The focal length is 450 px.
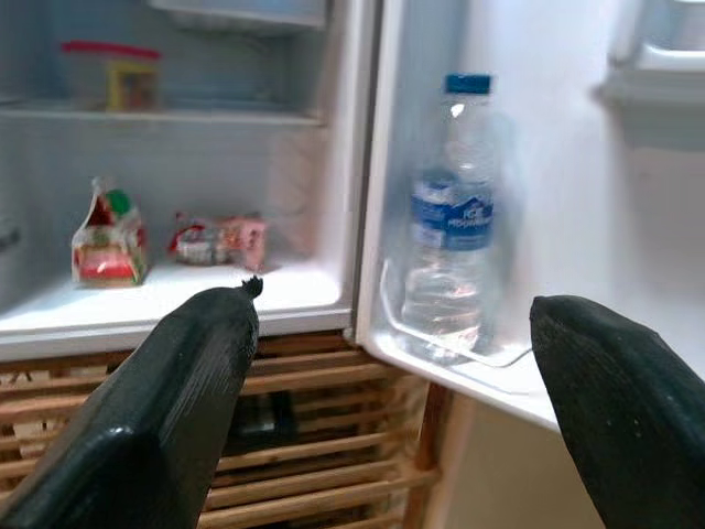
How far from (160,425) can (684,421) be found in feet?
0.224

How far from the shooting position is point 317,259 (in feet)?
1.947

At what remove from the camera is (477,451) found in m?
0.573

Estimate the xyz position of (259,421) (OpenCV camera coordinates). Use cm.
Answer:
(-12.8, 20.8, 60.1)

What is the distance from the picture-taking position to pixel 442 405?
1.818 feet

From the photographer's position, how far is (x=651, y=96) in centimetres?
26.3

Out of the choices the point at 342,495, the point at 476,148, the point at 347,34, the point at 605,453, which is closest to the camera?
the point at 605,453

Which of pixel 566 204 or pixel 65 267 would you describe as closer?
pixel 566 204

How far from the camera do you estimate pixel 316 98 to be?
0.563m

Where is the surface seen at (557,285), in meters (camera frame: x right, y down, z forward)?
(0.156, 0.015, 0.344)

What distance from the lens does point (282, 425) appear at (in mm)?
613

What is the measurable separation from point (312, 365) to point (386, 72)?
12.03 inches

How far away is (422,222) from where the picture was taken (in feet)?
1.094

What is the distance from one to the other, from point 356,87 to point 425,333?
246 mm

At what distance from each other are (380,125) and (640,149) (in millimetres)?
171

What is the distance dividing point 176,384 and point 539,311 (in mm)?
73

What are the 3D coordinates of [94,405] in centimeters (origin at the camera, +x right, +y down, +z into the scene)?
(-3.5, 1.9, 6.1)

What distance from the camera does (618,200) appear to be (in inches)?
11.97

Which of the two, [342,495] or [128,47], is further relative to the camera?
[342,495]

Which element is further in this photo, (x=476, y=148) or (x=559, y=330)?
(x=476, y=148)

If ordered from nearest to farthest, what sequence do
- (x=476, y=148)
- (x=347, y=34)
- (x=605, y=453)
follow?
(x=605, y=453), (x=476, y=148), (x=347, y=34)

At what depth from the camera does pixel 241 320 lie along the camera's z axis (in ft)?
0.292

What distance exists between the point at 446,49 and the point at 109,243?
1.284 ft
